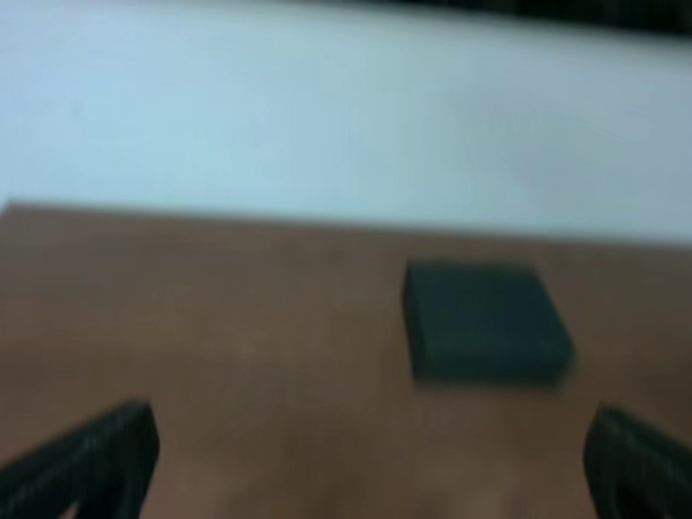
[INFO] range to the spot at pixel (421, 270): 699 millimetres
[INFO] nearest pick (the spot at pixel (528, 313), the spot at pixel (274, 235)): the spot at pixel (528, 313)
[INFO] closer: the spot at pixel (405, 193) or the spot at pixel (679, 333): the spot at pixel (679, 333)
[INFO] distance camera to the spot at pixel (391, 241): 900 millimetres
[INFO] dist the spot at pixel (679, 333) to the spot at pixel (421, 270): 454 millimetres
